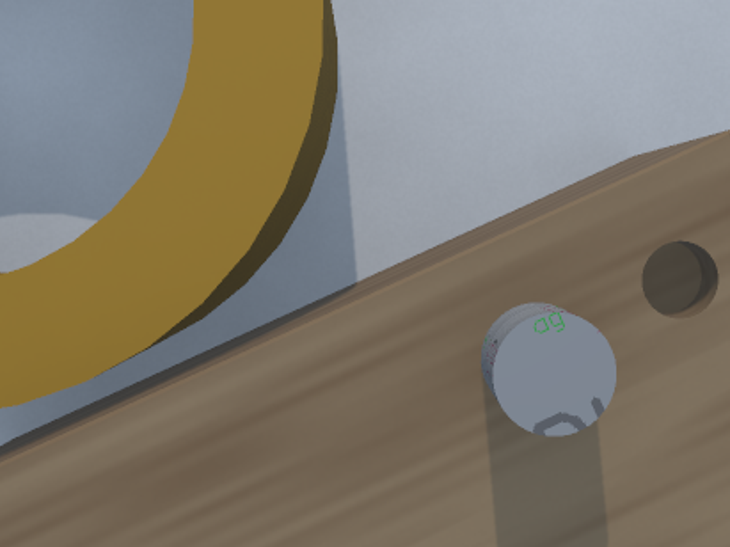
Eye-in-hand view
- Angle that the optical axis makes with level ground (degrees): 87°
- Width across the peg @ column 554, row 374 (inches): 0.6 inches
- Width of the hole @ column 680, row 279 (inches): 0.4 inches
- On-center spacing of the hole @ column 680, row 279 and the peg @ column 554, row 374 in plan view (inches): 0.9 inches
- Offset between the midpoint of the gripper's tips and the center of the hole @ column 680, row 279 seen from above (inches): 1.6 inches
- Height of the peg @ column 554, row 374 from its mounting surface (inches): 0.6 inches
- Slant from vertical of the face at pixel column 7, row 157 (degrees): 90°
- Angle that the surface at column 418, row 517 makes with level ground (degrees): 0°
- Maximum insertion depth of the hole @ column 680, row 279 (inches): 0.3 inches
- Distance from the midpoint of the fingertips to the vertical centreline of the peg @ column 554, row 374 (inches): 0.8 inches
